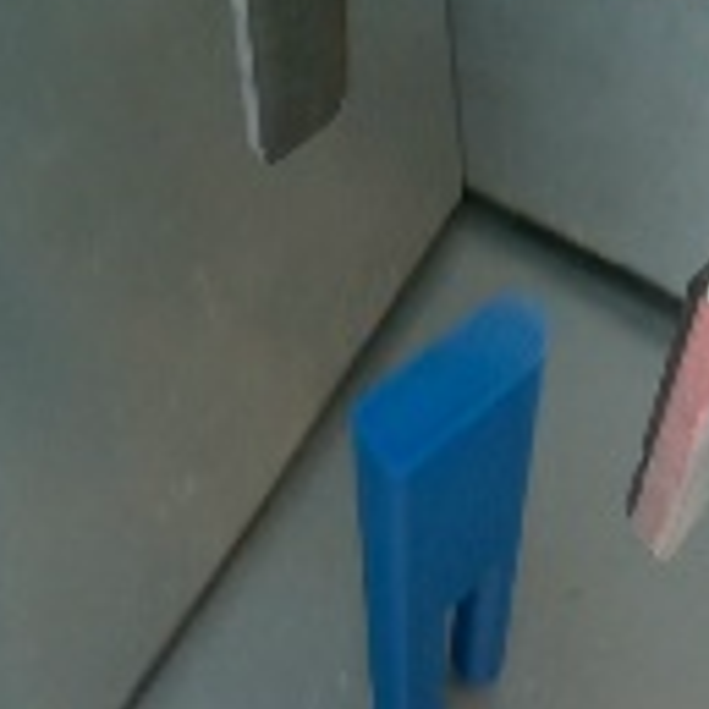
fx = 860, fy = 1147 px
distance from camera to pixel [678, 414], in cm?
around 11.0 cm
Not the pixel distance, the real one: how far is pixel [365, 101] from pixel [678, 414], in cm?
around 20.3 cm
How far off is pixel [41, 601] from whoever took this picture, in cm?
around 21.8 cm
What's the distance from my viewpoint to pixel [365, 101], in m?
around 0.297 m
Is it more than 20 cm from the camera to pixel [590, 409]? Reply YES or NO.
YES
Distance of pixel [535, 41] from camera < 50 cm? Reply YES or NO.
YES
